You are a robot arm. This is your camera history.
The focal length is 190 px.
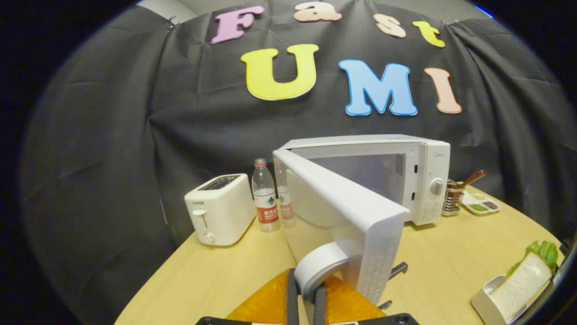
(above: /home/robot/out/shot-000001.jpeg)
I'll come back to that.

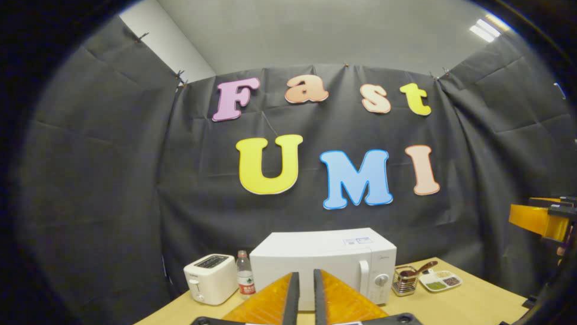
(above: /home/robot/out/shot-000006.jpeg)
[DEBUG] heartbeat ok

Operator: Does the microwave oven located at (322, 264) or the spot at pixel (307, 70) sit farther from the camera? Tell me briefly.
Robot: Farther: the spot at pixel (307, 70)
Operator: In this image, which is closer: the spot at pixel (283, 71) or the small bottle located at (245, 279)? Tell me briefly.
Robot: The small bottle located at (245, 279).
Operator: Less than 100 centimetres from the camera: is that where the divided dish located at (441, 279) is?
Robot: Yes.
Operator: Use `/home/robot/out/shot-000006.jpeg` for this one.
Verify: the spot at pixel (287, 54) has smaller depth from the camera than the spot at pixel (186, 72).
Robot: No.
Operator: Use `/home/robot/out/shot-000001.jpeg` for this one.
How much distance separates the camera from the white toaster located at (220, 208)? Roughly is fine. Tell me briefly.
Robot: The camera is 47 centimetres from the white toaster located at (220, 208).
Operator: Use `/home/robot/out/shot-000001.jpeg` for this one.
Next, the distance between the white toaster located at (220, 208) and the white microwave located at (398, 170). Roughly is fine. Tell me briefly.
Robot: About 49 centimetres apart.
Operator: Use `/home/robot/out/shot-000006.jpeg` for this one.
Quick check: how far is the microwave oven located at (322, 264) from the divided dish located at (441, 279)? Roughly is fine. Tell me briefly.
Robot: I'd say 55 centimetres.
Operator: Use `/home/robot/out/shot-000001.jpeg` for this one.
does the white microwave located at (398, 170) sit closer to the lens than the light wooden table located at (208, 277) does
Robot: No.
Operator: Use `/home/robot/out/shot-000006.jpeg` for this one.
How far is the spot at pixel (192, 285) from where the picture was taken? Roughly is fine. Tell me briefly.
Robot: Close to 48 centimetres.
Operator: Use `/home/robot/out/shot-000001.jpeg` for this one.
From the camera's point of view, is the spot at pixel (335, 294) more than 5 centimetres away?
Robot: Yes.
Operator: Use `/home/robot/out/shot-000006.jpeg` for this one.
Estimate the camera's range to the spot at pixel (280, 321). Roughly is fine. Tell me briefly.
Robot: Estimated at 6 centimetres.
